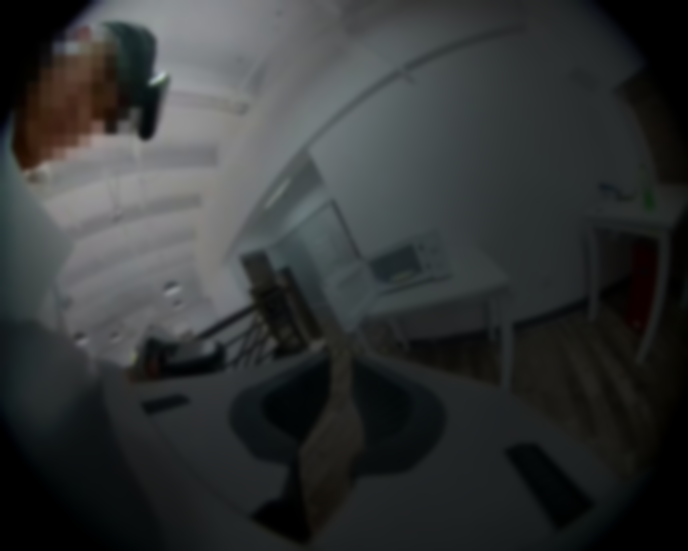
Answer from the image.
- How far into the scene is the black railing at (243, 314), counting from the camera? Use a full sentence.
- The photo places the black railing at (243, 314) at a depth of 5.5 feet.
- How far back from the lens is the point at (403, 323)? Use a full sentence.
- From the lens, the point at (403, 323) is about 4.7 feet away.
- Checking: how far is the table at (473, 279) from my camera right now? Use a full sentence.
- The distance from the camera to the table at (473, 279) is 2.0 feet.
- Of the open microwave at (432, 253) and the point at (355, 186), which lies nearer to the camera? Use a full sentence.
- Of the two, the open microwave at (432, 253) and the point at (355, 186), the one nearest the camera is the open microwave at (432, 253).
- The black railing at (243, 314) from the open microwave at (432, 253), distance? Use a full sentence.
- The direct distance between the black railing at (243, 314) and the open microwave at (432, 253) works out to 6.3 feet.
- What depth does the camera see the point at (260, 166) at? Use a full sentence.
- From the lens, the point at (260, 166) is about 5.4 feet away.
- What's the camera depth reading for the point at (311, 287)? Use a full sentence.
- In this image, the depth of the point at (311, 287) is roughly 16.4 feet.
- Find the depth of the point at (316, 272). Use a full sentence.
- The point at (316, 272) appears at a camera distance of 15.4 feet.
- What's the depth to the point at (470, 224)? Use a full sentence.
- In this image, the depth of the point at (470, 224) is roughly 3.0 feet.
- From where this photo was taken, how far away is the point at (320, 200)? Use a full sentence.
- From where the picture was taken, the point at (320, 200) is about 12.3 feet away.
